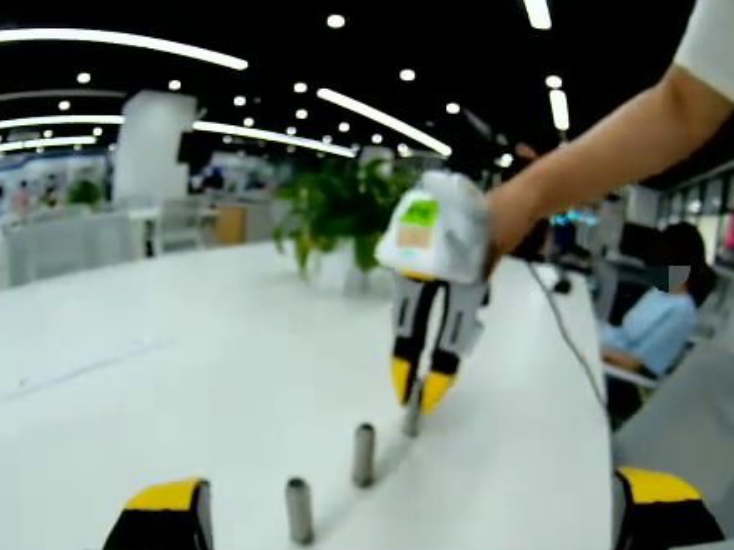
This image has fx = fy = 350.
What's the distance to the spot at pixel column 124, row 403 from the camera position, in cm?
29.8 centimeters
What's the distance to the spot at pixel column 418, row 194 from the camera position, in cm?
24.3 centimeters
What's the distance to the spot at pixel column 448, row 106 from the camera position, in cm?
496.8 centimeters
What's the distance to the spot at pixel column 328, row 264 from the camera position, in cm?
78.8 centimeters
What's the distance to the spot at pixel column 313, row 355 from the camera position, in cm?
47.0 centimeters
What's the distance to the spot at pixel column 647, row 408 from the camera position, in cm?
27.8 centimeters
